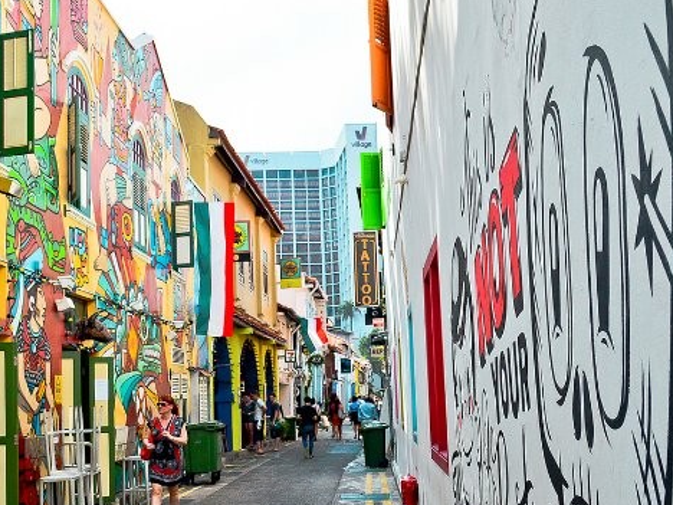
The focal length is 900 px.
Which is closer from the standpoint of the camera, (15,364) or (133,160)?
(15,364)

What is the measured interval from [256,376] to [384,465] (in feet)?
41.3

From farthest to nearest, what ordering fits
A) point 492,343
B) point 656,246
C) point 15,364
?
point 15,364, point 492,343, point 656,246

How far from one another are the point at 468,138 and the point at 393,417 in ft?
46.3

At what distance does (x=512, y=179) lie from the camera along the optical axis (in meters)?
3.02

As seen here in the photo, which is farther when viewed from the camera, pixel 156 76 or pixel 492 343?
pixel 156 76

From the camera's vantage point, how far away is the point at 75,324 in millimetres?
13138

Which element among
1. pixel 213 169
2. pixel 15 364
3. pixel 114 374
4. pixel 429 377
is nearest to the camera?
pixel 429 377

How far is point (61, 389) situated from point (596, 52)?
11480 millimetres

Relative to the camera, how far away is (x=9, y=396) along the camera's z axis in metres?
10.2

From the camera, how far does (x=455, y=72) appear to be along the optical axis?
4.54 m

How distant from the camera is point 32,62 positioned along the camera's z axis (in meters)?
10.6

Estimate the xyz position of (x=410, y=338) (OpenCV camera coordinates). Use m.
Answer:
(0.82, 0.97, 10.10)

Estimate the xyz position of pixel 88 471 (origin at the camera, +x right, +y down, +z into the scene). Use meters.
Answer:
(-3.27, 2.88, 11.54)

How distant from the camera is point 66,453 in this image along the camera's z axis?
11904mm

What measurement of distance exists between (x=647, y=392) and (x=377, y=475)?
17231 mm

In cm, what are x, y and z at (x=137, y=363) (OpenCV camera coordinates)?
(-375, 208, 1664)

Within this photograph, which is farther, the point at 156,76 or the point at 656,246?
the point at 156,76

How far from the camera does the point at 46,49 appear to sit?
1253 centimetres

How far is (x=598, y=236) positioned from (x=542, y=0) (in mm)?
772

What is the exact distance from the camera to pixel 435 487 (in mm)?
7006

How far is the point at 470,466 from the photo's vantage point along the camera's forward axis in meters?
4.53

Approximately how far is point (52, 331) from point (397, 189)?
5110mm
